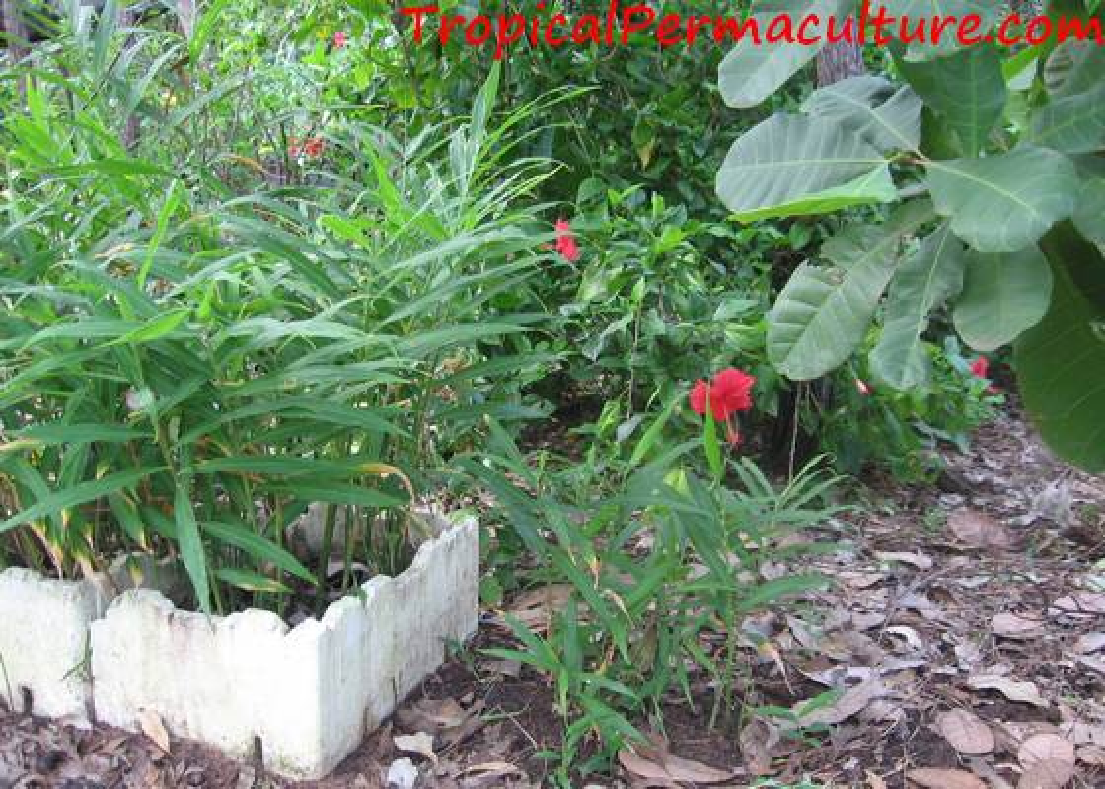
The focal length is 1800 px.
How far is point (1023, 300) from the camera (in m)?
1.487
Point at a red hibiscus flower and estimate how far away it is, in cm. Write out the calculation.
Location: (725, 399)
Edge pixels: (729, 440), (731, 367)
Span in pixels = sqrt((731 - 729)^2 + (440 - 367)^2) = 73 px
True span: about 9.1 cm
Distance from the camera = focal length * true span / span in pixels = 1800 * 9.1 / 73 = 224.4 cm
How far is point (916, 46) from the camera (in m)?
1.492
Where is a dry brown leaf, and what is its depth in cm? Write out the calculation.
Location: (671, 768)
Edge pixels: (618, 760), (733, 778)
Span in pixels = sqrt((733 - 618)^2 + (778 - 760)^2) = 116 px
True span: about 12.6 cm
Distance from the camera = focal length * true span / span in pixels = 1800 * 12.6 / 116 = 195.5 cm
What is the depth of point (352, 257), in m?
1.956
